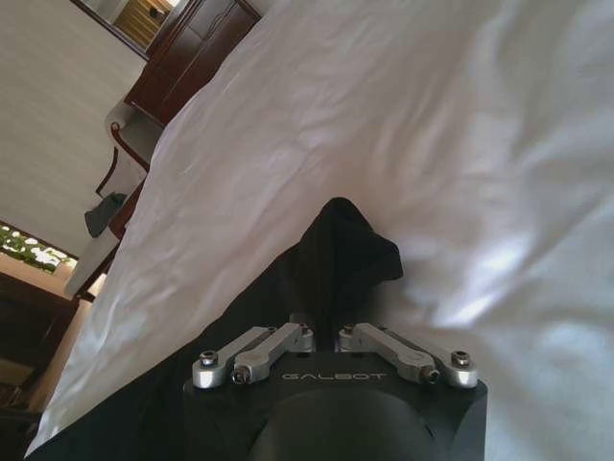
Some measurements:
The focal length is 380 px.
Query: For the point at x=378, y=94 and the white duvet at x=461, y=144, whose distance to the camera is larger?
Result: The point at x=378, y=94.
